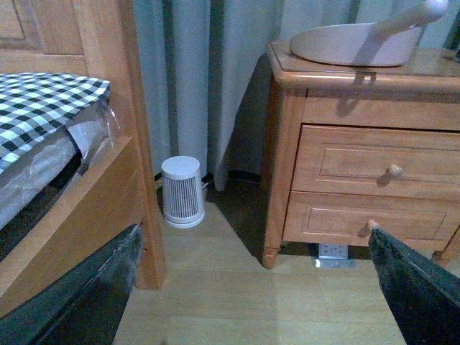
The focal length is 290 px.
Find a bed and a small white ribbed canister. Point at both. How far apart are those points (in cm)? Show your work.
Bed: pixel (43, 108), depth ~ 31.3 cm
Small white ribbed canister: pixel (181, 191), depth ~ 84.2 cm
Gap across the image ~ 13.5 cm
Depth gap = 84.2 - 31.3 = 52.9 cm
Straight-line distance = sqrt(gap across the image**2 + depth gap**2) = sqrt(13.5**2 + 52.9**2) = 54.6 cm
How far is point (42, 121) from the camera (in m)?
0.302
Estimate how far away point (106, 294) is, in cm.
7.5
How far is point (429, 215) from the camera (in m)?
0.606
